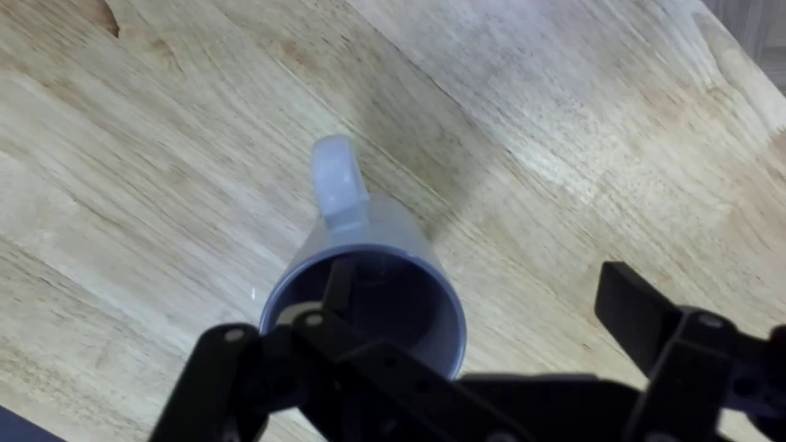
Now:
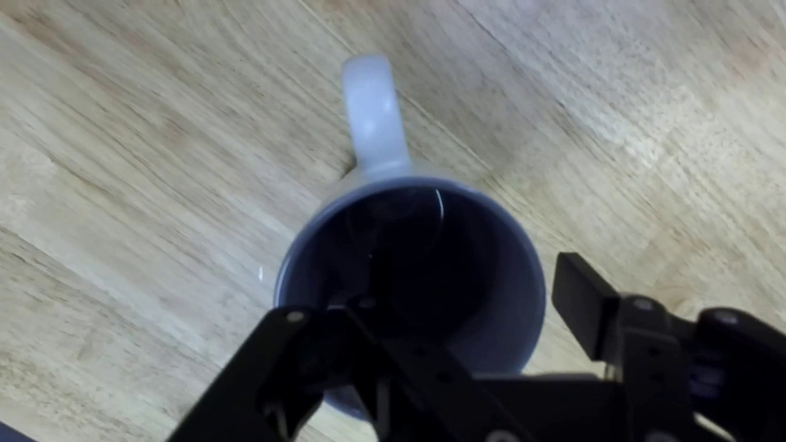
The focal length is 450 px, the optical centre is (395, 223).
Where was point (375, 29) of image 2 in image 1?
[349, 90]
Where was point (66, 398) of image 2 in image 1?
[85, 401]
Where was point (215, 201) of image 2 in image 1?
[213, 233]
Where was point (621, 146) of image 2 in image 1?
[562, 186]
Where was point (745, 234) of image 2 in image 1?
[671, 259]
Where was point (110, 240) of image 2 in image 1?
[123, 267]
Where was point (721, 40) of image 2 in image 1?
[644, 97]
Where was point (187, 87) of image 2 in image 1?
[189, 139]
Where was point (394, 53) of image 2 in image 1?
[365, 110]
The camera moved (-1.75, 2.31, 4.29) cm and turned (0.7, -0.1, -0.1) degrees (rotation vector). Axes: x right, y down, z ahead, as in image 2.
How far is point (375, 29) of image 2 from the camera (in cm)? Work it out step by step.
Same point in image 1: (349, 90)
Lens distortion: small
Without the rotation = (349, 90) rotated by (-0.7, 0.1, 0.1) degrees = (350, 96)
Shift in y = 96 − 29 = 67 px
Pixels from centre = 96 − 223 = -127 px
Depth = (focal length × move down − pixels from centre × move ahead) ÷ shift = (450 × 2.31 − (-127) × 4.29) ÷ 67 = (1039.5 − (-544.83)) ÷ 67 = 1584.33 ÷ 67 = 23.6 cm
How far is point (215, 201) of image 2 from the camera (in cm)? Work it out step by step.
Same point in image 1: (213, 233)
Lens distortion: small
Without the rotation = (213, 233) rotated by (-0.7, 0.1, 0.1) degrees = (214, 238)
Shift in y = 238 − 201 = 37 px
Pixels from centre = 238 − 223 = 15 px
Depth = (focal length × move down − pixels from centre × move ahead) ÷ shift = (450 × 2.31 − 15 × 4.29) ÷ 37 = (1039.5 − 64.35) ÷ 37 = 975.15 ÷ 37 = 26.4 cm
